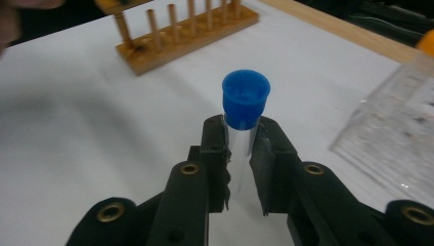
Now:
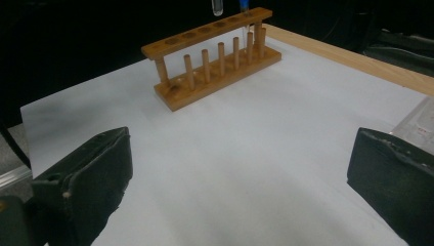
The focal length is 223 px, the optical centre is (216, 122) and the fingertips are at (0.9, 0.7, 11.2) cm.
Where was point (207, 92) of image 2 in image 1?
[176, 55]
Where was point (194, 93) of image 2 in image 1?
[162, 55]
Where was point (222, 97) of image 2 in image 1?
[193, 61]
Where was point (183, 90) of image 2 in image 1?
[149, 52]
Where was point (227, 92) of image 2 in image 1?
[199, 55]
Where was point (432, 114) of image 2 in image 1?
[406, 81]
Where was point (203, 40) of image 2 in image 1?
out of view
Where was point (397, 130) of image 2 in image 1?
[370, 98]
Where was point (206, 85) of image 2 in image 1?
[175, 47]
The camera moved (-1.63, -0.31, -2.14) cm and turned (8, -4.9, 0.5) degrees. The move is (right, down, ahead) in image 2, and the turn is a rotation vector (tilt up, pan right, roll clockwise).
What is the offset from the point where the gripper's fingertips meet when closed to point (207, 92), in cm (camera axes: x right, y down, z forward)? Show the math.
Match in image 1: (176, 55)
Lens distortion: small
With the camera's turn undone = (176, 55) rotated by (-8, 4.9, -0.5) degrees = (196, 89)
Parallax in x = 196 - 207 = -11 px
Pixels from centre = 196 - 216 = -20 px
Depth = (focal length * move right - pixels from centre * move ahead) / parallax = (223 * (-1.63) - (-20) * (-2.14)) / (-11) = (-363.49 - 42.8) / (-11) = -406.29 / (-11) = 36.9 cm
Right of the camera = (x - centre x) * depth / focal length = (207 - 216) * 36.9 / 223 = -1.5 cm
Down from the camera = (y - centre y) * depth / focal length = (92 - 122) * 36.9 / 223 = -5.0 cm
Offset = (right, down, depth) - fingertips = (-1.5, -5.0, 36.9) - (0.9, 0.7, 11.2) = (-2.4, -5.7, 25.7) cm
Is that point where the fingertips would close? no
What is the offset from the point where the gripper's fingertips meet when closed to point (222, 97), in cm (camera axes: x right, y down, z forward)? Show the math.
Match in image 1: (193, 61)
Lens distortion: small
With the camera's turn undone = (193, 61) rotated by (-8, 4.9, -0.5) degrees = (212, 94)
Parallax in x = 212 - 222 = -10 px
Pixels from centre = 212 - 216 = -4 px
Depth = (focal length * move right - pixels from centre * move ahead) / parallax = (223 * (-1.63) - (-4) * (-2.14)) / (-10) = (-363.49 - 8.56) / (-10) = -372.05 / (-10) = 37.2 cm
Right of the camera = (x - centre x) * depth / focal length = (222 - 216) * 37.2 / 223 = 1.0 cm
Down from the camera = (y - centre y) * depth / focal length = (97 - 122) * 37.2 / 223 = -4.2 cm
Offset = (right, down, depth) - fingertips = (1.0, -4.2, 37.2) - (0.9, 0.7, 11.2) = (0.1, -4.9, 26.0) cm
Is that point where the fingertips would close? no
